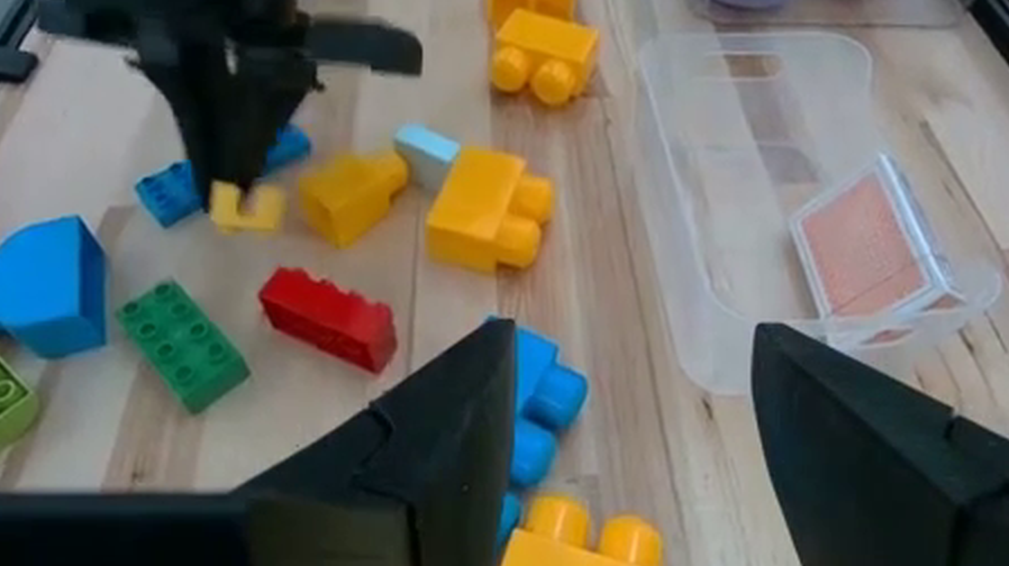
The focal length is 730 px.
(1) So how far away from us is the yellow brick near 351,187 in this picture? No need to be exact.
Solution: The camera is 40 centimeters from the yellow brick near 351,187.
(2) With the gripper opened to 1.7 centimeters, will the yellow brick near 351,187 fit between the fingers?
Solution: no
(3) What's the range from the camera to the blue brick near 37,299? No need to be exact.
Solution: That's 34 centimeters.
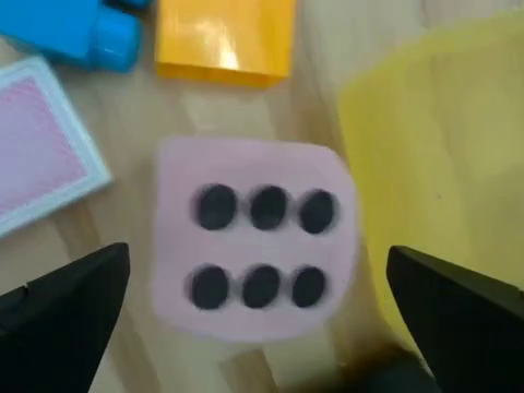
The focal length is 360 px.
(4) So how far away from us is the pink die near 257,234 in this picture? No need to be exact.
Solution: The camera is 13 centimeters from the pink die near 257,234.
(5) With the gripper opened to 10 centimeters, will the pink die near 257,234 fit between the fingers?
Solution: yes
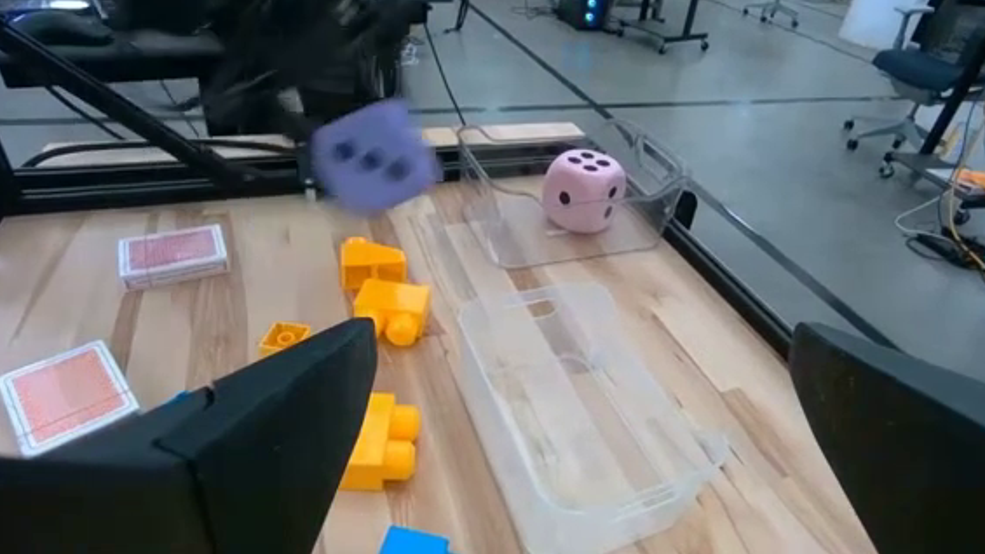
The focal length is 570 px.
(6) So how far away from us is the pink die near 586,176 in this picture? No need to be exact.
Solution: The camera is 68 centimeters from the pink die near 586,176.
